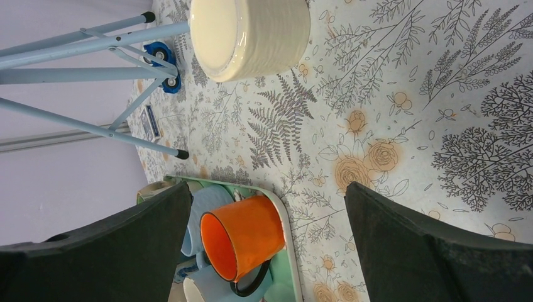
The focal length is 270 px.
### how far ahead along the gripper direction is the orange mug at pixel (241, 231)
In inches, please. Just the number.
2.0

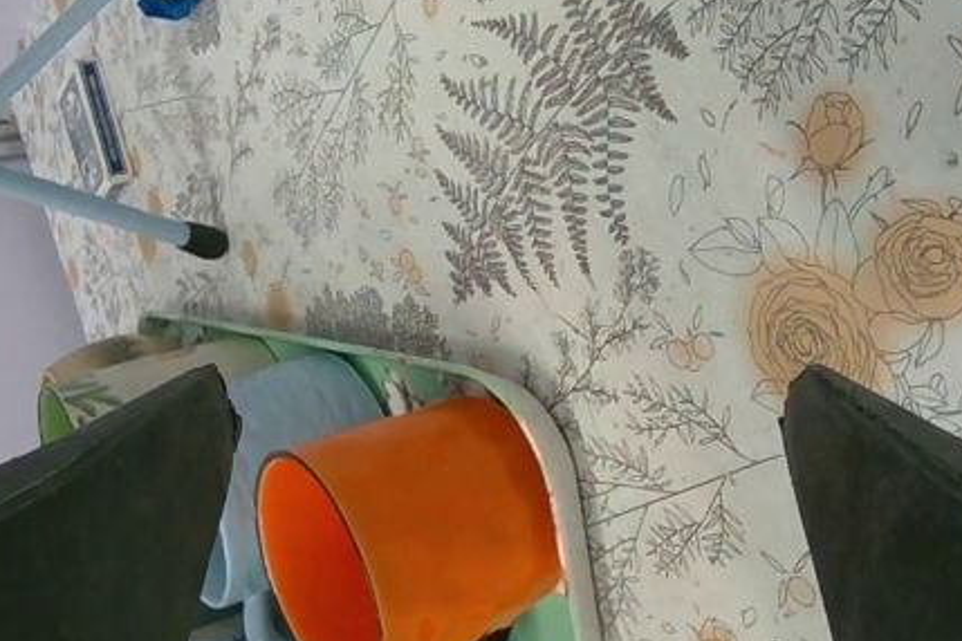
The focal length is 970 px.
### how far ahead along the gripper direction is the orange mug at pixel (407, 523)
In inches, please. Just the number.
2.1

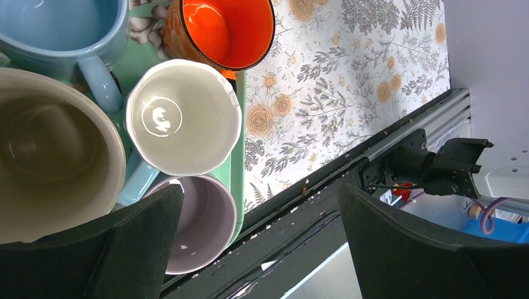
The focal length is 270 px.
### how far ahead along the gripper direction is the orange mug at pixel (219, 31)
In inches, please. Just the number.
8.5

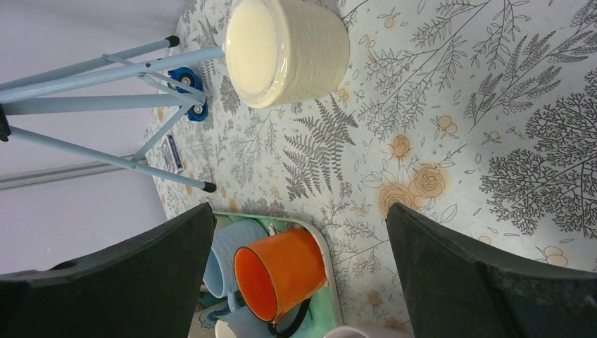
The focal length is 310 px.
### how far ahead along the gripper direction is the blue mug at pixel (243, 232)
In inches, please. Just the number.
5.4

